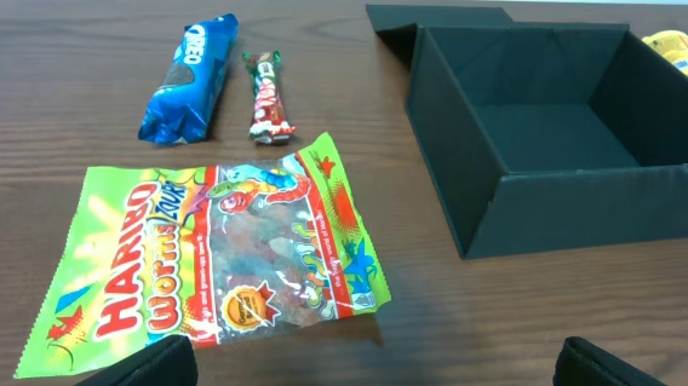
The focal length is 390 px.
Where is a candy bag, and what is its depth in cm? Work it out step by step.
Location: (219, 254)
Edge pixels: (55, 276), (359, 215)
Apparent size = √((359 - 55)² + (276 - 215)²) = 310 px
Physical size ≈ 18.2 cm
Depth = focal length · physical size / apparent size = 390 · 18.2 / 310 = 22.9 cm
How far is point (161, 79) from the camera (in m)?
0.376
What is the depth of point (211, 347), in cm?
21.4
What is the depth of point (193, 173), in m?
0.279
